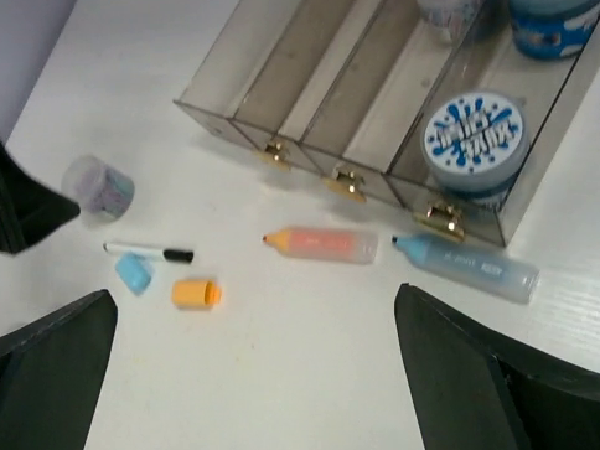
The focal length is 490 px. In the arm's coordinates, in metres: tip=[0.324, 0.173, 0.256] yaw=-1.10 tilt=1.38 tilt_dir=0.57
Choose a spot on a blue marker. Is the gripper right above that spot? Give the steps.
Blue marker: pixel (482, 269)
Spot straight below the gripper: (433, 402)
Offset right in the picture ≈ 0.050 m
Offset up in the picture ≈ 0.079 m
Picture right, in the arm's axes = (cos(yaw), sin(yaw)) = (cos(-1.10), sin(-1.10)) = (0.454, -0.891)
Picture up, in the arm's axes = (-sin(yaw), cos(yaw)) = (0.891, 0.454)
Move = offset right × picture right + offset up × picture up = 0.050 × (0.454, -0.891) + 0.079 × (0.891, 0.454) = (0.093, -0.009) m
Goal = tip + move = (0.324, 0.173) + (0.093, -0.009) = (0.417, 0.164) m
Length of the move = √(0.093² + (-0.009)²) = 0.093 m
Lined up (within 0.02 m)? 0.093 ≥ 0.02, so no
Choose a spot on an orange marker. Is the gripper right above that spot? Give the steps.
Orange marker: pixel (298, 243)
Spot straight below the gripper: (433, 402)
Offset right in the picture ≈ -0.085 m
Offset up in the picture ≈ 0.132 m
Picture right, in the arm's axes = (cos(yaw), sin(yaw)) = (cos(-1.10), sin(-1.10)) = (0.454, -0.891)
Picture up, in the arm's axes = (-sin(yaw), cos(yaw)) = (0.891, 0.454)
Move = offset right × picture right + offset up × picture up = -0.085 × (0.454, -0.891) + 0.132 × (0.891, 0.454) = (0.079, 0.136) m
Goal = tip + move = (0.324, 0.173) + (0.079, 0.136) = (0.403, 0.309) m
Length of the move = √(0.079² + 0.136²) = 0.157 m
Lined up (within 0.02 m)? 0.157 ≥ 0.02, so no
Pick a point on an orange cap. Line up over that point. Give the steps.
Orange cap: pixel (192, 294)
Spot straight below the gripper: (433, 402)
Offset right in the picture ≈ -0.190 m
Offset up in the picture ≈ 0.107 m
Picture right, in the arm's axes = (cos(yaw), sin(yaw)) = (cos(-1.10), sin(-1.10)) = (0.454, -0.891)
Picture up, in the arm's axes = (-sin(yaw), cos(yaw)) = (0.891, 0.454)
Move = offset right × picture right + offset up × picture up = -0.190 × (0.454, -0.891) + 0.107 × (0.891, 0.454) = (0.009, 0.218) m
Goal = tip + move = (0.324, 0.173) + (0.009, 0.218) = (0.333, 0.391) m
Length of the move = √(0.009² + 0.218²) = 0.218 m
Already lined up (within 0.02 m)? 0.218 ≥ 0.02, so no
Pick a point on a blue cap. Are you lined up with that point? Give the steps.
Blue cap: pixel (133, 269)
Spot straight below the gripper: (433, 402)
Offset right in the picture ≈ -0.265 m
Offset up in the picture ≈ 0.146 m
Picture right, in the arm's axes = (cos(yaw), sin(yaw)) = (cos(-1.10), sin(-1.10)) = (0.454, -0.891)
Picture up, in the arm's axes = (-sin(yaw), cos(yaw)) = (0.891, 0.454)
Move = offset right × picture right + offset up × picture up = -0.265 × (0.454, -0.891) + 0.146 × (0.891, 0.454) = (0.010, 0.302) m
Goal = tip + move = (0.324, 0.173) + (0.010, 0.302) = (0.334, 0.475) m
Length of the move = √(0.010² + 0.302²) = 0.302 m
Lined up (within 0.02 m)? 0.302 ≥ 0.02, so no
